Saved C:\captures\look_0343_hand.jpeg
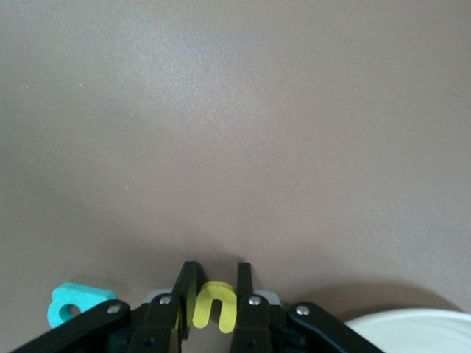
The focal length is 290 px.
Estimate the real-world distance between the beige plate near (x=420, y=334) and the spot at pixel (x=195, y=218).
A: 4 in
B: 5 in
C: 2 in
B
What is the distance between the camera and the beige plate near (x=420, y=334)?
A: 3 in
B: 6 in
B
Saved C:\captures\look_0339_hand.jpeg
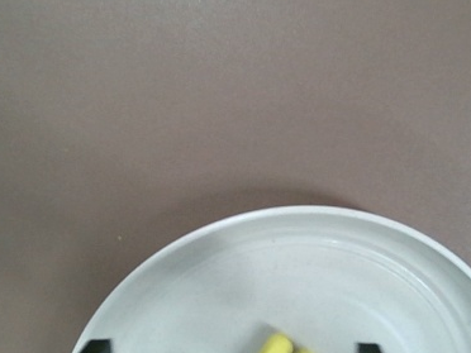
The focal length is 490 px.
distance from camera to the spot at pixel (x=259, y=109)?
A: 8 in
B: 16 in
A
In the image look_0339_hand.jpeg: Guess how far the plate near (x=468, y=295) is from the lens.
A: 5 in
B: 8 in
B
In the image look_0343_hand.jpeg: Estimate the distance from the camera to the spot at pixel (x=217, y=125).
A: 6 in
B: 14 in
A
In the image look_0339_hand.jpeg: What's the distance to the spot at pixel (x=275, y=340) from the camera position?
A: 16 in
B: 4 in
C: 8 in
C
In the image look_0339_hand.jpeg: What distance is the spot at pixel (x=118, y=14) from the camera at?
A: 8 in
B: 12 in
A
